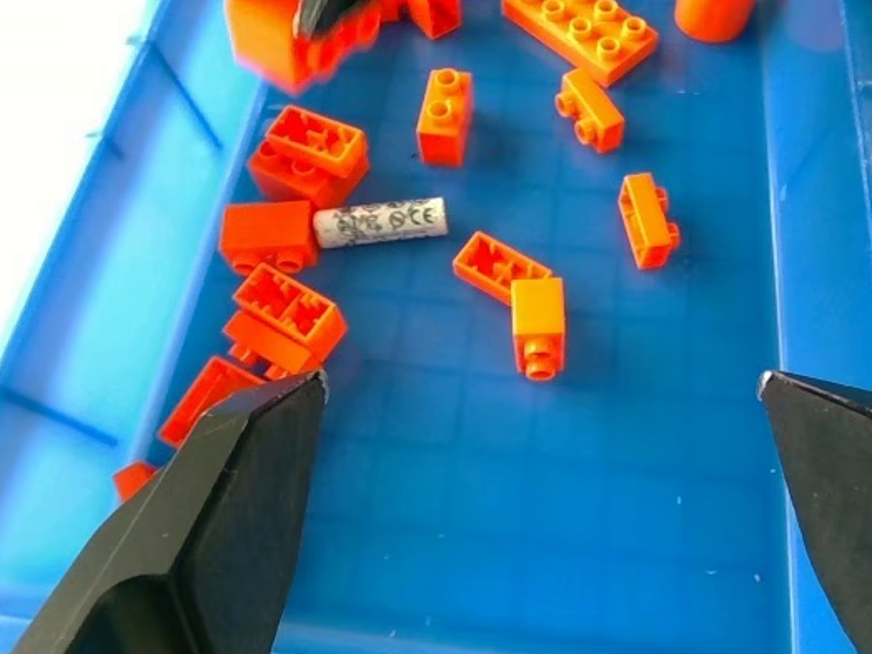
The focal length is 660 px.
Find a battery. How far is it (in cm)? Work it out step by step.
Location: (380, 222)
Opposite edges: (315, 230), (444, 215)
Size in pixels = sqrt((444 - 315)^2 + (230 - 215)^2) = 130 px
Actual size ≈ 4.4 cm
Depth = focal length * actual size / size in pixels = 660 * 4.4 / 130 = 22.3 cm
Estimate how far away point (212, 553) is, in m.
0.063
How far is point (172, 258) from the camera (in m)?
0.209
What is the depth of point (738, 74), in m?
0.255
